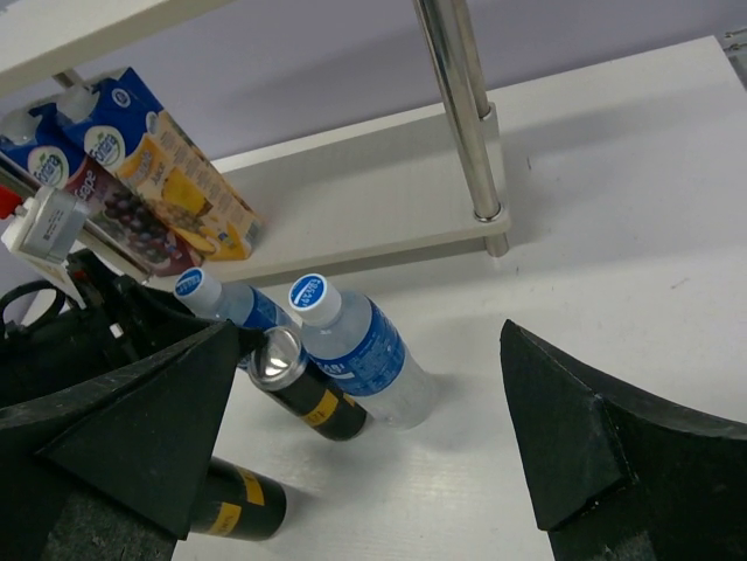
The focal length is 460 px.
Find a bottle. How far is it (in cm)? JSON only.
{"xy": [348, 336], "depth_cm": 32.2}
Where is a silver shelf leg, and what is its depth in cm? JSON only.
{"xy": [452, 46], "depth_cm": 32.3}
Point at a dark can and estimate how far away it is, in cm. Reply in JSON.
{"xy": [281, 368], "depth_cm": 35.1}
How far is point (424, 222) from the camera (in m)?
0.493
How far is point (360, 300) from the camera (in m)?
0.338
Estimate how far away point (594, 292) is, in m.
0.452
